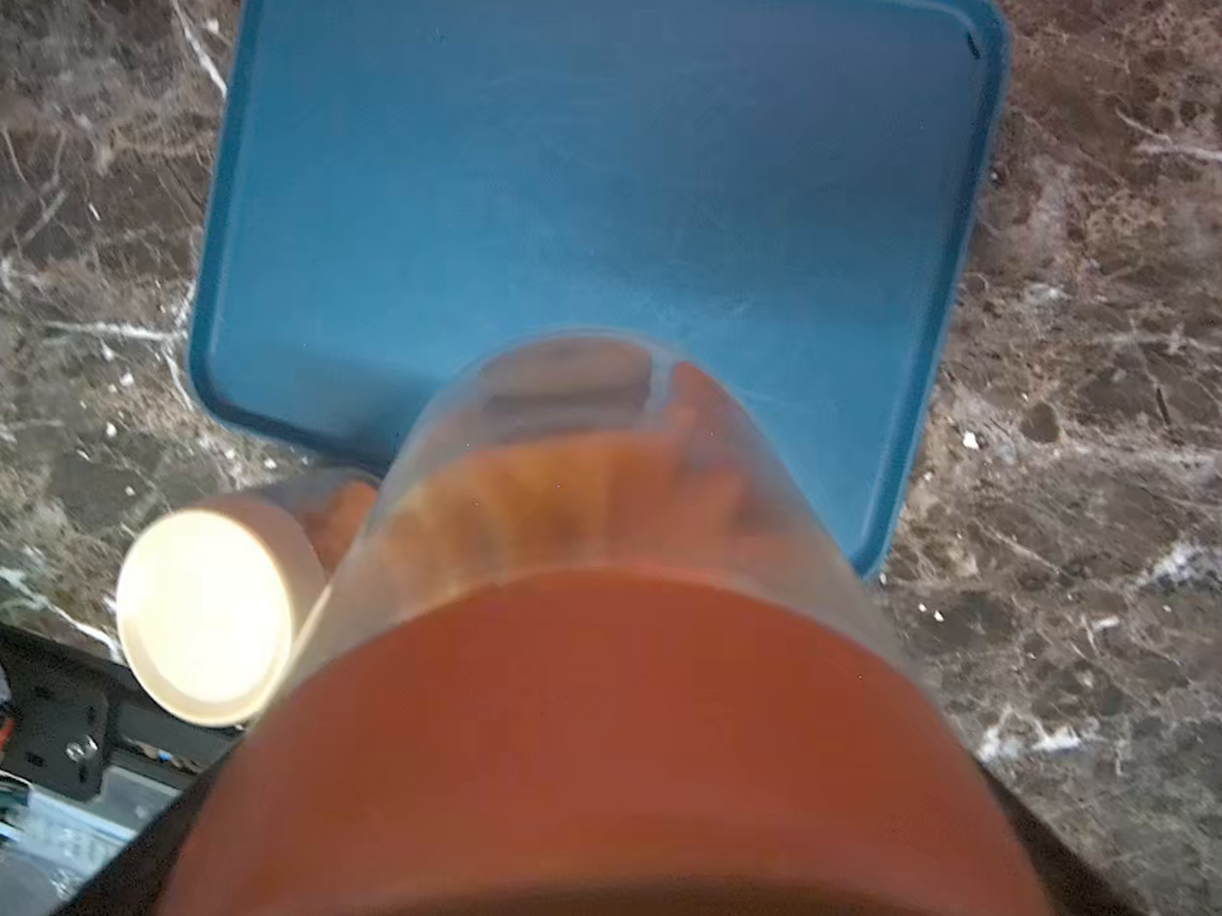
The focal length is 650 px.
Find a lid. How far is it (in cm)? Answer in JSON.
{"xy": [553, 123], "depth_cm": 32.5}
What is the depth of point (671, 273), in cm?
31.5
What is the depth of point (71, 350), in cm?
39.0
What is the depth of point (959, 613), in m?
0.302
